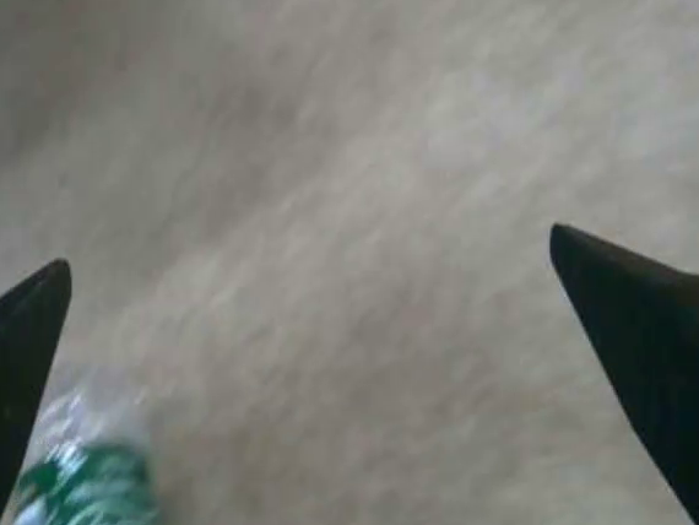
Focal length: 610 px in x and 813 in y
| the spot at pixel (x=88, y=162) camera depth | 15.5 inches |
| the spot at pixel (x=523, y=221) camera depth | 14.2 inches |
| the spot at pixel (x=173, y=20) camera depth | 18.1 inches |
